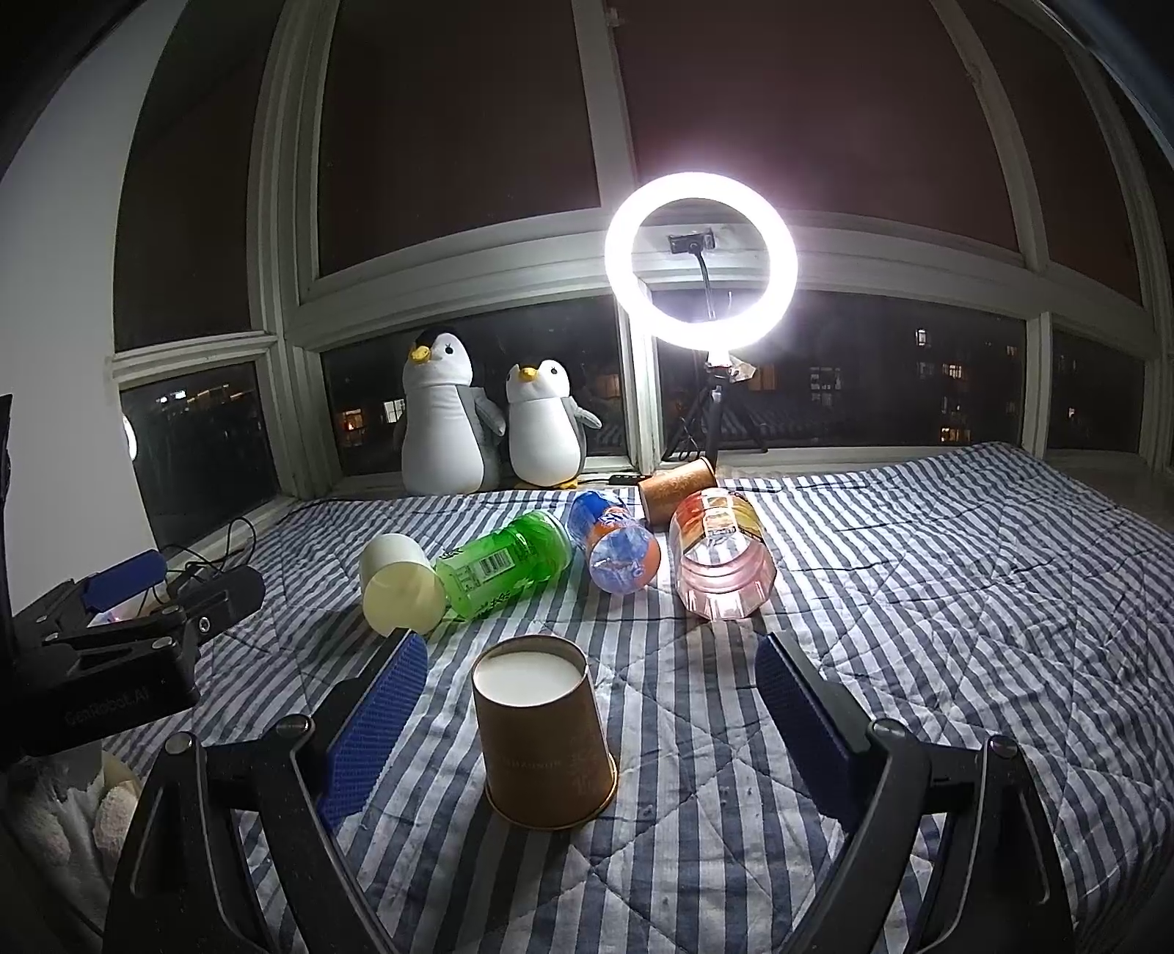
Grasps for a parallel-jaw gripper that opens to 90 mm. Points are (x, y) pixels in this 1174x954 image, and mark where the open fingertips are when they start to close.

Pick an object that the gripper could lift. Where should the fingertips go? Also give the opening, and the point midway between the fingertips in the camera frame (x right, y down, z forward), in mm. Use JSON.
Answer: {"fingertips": [[459, 740], [618, 704]], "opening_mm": 78, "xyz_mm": [-24, 101, 195]}

